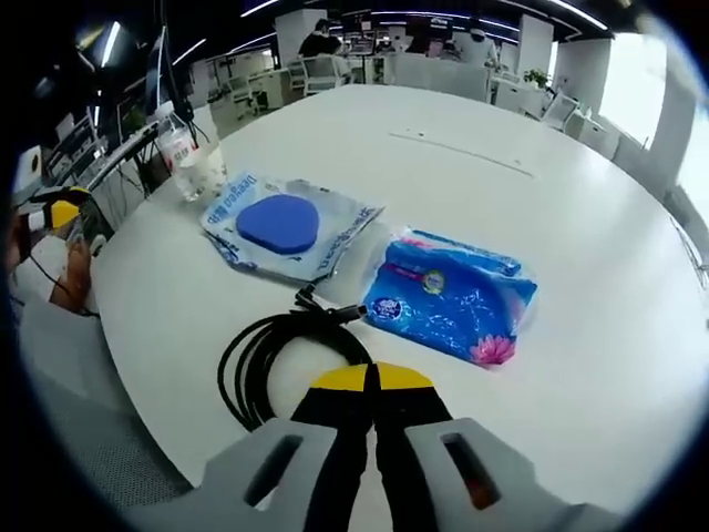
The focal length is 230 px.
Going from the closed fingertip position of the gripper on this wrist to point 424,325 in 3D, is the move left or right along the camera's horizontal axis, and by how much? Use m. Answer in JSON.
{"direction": "right", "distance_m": 0.034}

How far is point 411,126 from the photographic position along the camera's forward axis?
0.43 meters

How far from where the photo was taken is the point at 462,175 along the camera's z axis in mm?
304

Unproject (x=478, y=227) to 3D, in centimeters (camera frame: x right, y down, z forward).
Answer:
(12.5, -3.5, 23.6)

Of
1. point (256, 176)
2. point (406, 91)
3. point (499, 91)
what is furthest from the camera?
point (499, 91)

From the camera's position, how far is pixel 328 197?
0.26 metres

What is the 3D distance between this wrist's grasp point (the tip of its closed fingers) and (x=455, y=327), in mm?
67

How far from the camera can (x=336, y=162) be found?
334 millimetres

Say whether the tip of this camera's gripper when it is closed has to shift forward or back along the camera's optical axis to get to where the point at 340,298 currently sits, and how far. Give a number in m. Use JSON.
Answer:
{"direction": "forward", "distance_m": 0.062}

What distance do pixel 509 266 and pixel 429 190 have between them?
146 mm

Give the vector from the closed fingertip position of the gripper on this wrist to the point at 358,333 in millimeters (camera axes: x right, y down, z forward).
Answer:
(-16, 0, 42)

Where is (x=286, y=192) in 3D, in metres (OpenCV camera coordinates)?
(-0.097, -0.084, 0.273)

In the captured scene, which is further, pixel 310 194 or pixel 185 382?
pixel 310 194

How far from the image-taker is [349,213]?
9.40 inches

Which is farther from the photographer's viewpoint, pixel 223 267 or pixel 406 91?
pixel 406 91

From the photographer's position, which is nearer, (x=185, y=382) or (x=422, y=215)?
(x=185, y=382)

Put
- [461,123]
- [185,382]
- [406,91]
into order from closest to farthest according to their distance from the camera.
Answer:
[185,382] → [461,123] → [406,91]

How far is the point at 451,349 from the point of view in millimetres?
154

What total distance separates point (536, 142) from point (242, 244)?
69.6 centimetres

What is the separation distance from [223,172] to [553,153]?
2.327 ft

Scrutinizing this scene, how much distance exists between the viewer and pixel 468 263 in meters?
0.17

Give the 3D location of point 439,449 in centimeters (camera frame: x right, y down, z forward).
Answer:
(2.2, 5.5, 4.9)

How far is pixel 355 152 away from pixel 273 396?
35.2 cm

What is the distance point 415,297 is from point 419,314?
1.4 centimetres

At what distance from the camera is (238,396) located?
5.12 inches

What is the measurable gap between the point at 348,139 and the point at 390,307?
34.1 cm

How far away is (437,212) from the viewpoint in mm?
253
